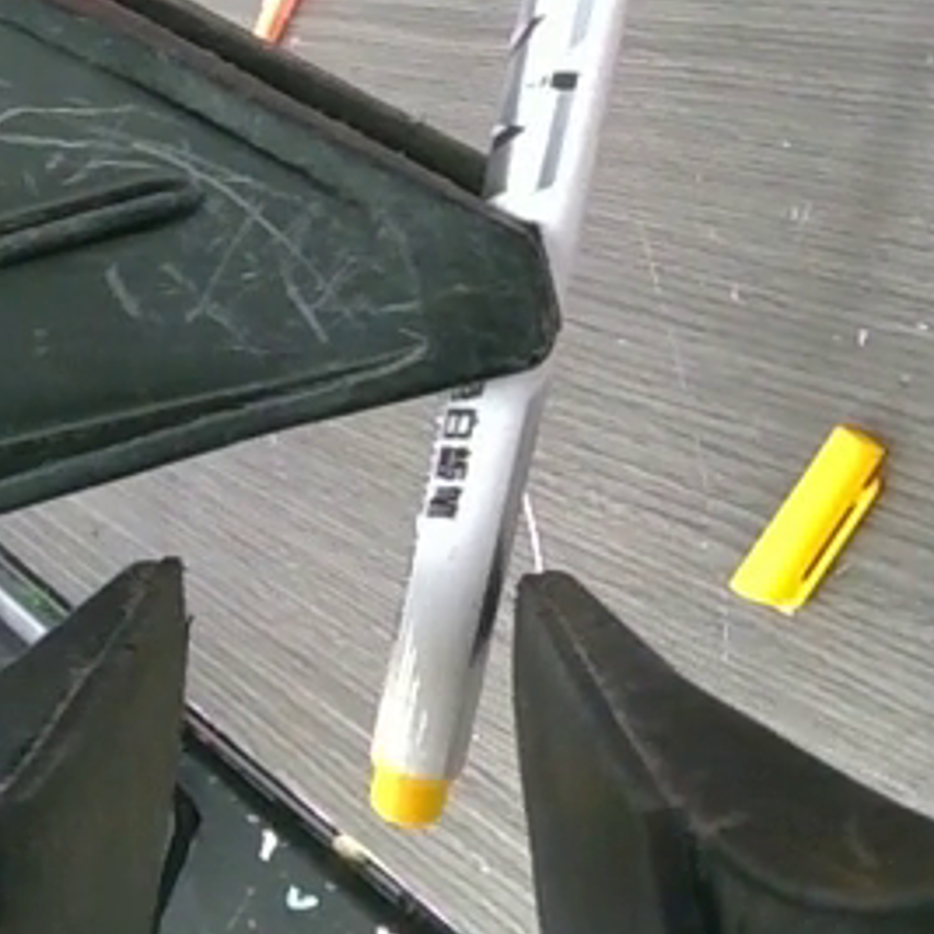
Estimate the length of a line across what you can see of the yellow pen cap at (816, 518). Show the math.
Physical size ≈ 4.1 cm
Endpoints: (760, 604), (870, 438)
Size in the image = √((870 - 760)² + (604 - 438)²) = 199 px
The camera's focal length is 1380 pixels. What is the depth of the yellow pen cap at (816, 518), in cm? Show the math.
Depth = focal length · physical size / size in the image = 1380 · 4.1 / 199 = 28.4 cm
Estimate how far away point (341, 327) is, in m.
0.130
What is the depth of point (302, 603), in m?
0.414
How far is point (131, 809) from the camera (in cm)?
10.6
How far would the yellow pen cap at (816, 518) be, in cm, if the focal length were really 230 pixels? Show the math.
Depth = focal length · physical size / size in the image = 230 · 4.1 / 199 = 4.7 cm
